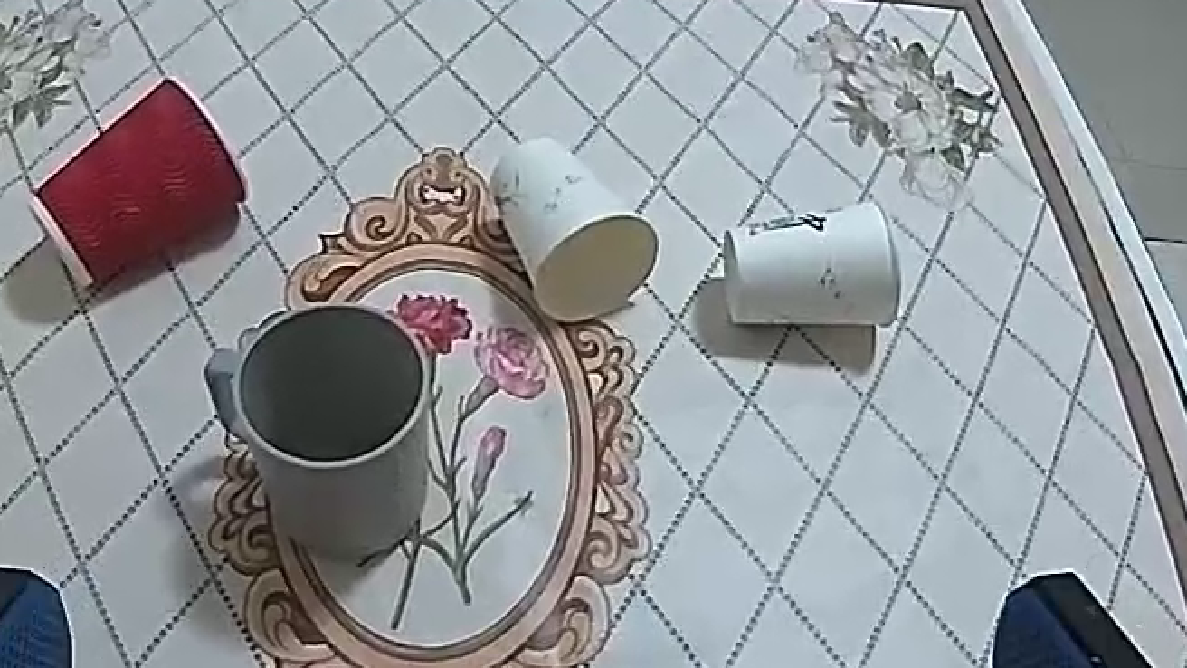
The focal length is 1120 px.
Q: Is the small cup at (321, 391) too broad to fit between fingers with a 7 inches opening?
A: No
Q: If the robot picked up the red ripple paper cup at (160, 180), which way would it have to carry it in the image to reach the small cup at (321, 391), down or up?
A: Down
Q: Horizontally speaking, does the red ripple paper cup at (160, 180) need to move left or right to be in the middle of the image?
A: Right
